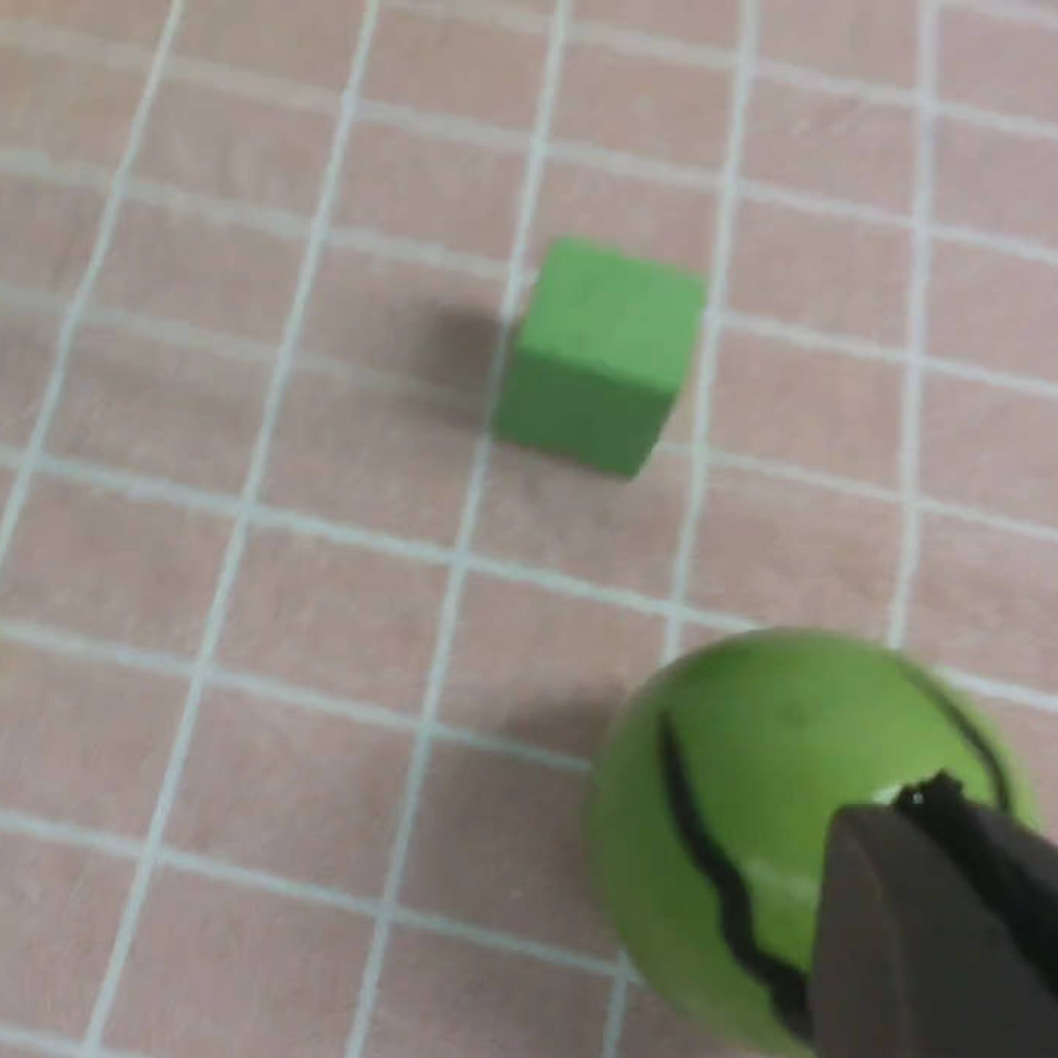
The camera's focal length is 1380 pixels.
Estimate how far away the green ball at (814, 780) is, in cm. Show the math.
Physical size ~ 7.0 cm
Edge pixels: (638, 966), (921, 668)
Size in pixels = sqrt((921 - 638)**2 + (966 - 668)**2) = 411 px
Distance from the camera = focal length * physical size / size in pixels = 1380 * 7.0 / 411 = 23.5 cm
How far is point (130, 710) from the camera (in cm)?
28.9
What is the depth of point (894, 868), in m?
0.096
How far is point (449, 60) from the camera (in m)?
0.365
